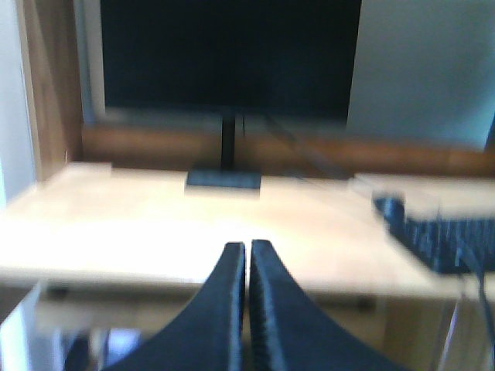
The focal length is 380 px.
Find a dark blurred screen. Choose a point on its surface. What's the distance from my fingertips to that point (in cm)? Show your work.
Where the fingertips would meet: pixel (250, 268), depth: about 12.0 cm
Dark blurred screen: pixel (224, 55), depth: about 86.2 cm
Ahead = object depth - fingertip depth = 86.2 - 12.0 = 74.2 cm
Right of the fingertips: about -5.8 cm
Down from the fingertips: about -29.5 cm
Total distance = sqrt(ahead^2 + right^2 + down^2) = sqrt(74.2^2 + (-5.8)^2 + (-29.5)^2) = 80.1 cm
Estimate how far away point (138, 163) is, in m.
1.037
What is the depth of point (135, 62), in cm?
86.2
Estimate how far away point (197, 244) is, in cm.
65.9
